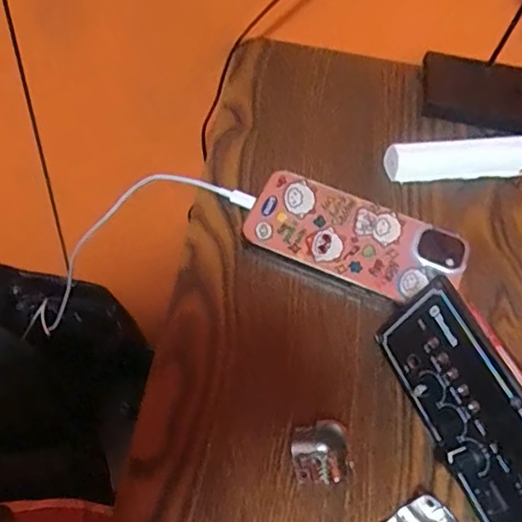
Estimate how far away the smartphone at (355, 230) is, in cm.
37.4
